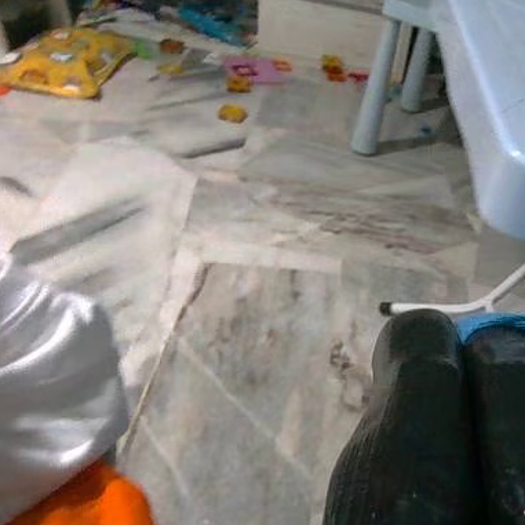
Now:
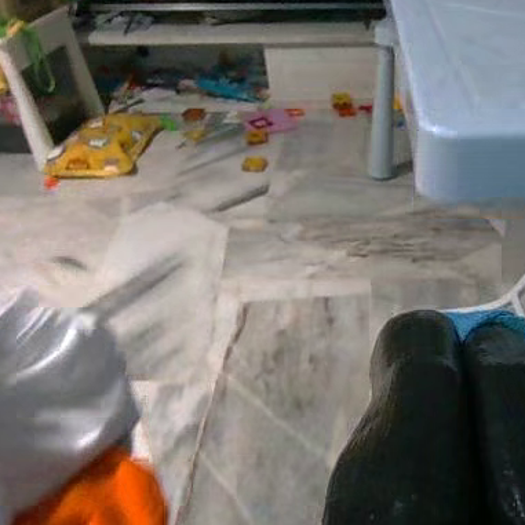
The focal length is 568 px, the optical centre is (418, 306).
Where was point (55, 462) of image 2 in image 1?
[34, 480]
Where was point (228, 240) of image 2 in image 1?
[194, 191]
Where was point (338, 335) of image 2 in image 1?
[301, 312]
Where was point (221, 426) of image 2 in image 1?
[166, 392]
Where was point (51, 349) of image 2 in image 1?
[42, 339]
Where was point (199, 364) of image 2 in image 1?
[149, 321]
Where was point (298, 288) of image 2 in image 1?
[264, 255]
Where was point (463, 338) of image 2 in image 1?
on the gripper
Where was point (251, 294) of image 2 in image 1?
[214, 254]
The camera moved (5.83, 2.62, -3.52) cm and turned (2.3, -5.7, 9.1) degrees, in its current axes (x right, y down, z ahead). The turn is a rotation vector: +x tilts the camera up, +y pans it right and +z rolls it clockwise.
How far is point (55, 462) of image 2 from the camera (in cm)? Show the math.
Match in image 1: (34, 480)
Lens distortion: small
Corrected for the turn = (34, 480) rotated by (-2.3, 5.7, -9.1) degrees = (138, 547)
Shift in y = 547 - 462 = 85 px
Pixels from centre = 547 - 306 = 241 px
Depth = (focal length · move down - pixels from centre · move ahead) / shift = (568 · 2.62 - 241 · (-3.52)) / 85 = (1488.16 - (-848.32)) / 85 = 2336.48 / 85 = 27.5 cm
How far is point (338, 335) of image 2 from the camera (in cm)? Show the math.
Match in image 1: (301, 312)
Lens distortion: small
Corrected for the turn = (301, 312) rotated by (-2.3, 5.7, -9.1) degrees = (363, 348)
Shift in x = 363 - 338 = 25 px
Pixels from centre = 363 - 418 = -55 px
Depth = (focal length · move right - pixels from centre · move ahead) / shift = (568 · 5.83 - (-55) · (-3.52)) / 25 = (3311.44 - 193.6) / 25 = 3117.84 / 25 = 124.7 cm
